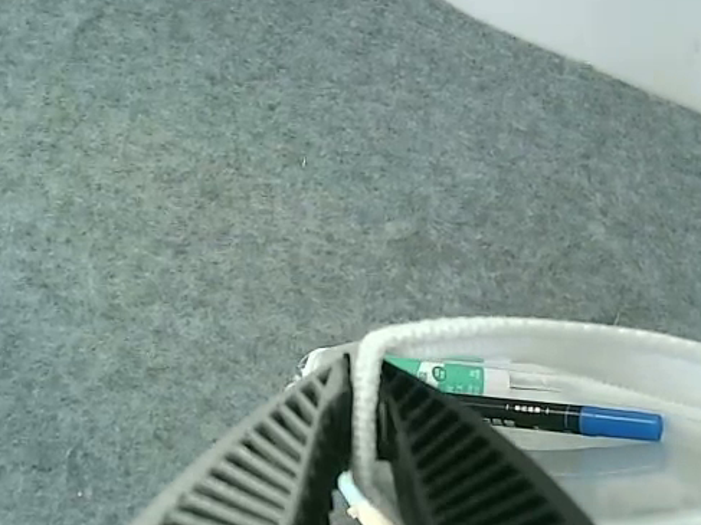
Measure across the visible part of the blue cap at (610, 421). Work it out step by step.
True size ≈ 2.1 cm
Opposite edges: (579, 419), (662, 427)
Apparent size = √((662 - 579)² + (427 - 419)²) = 83 px
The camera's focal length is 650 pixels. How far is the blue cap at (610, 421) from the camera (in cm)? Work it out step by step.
Depth = focal length · true size / apparent size = 650 · 2.1 / 83 = 16.4 cm
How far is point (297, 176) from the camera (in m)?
0.371
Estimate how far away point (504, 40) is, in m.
0.443
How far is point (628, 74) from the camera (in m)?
0.455
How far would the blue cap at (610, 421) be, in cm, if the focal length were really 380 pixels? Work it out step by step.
Depth = focal length · true size / apparent size = 380 · 2.1 / 83 = 9.6 cm
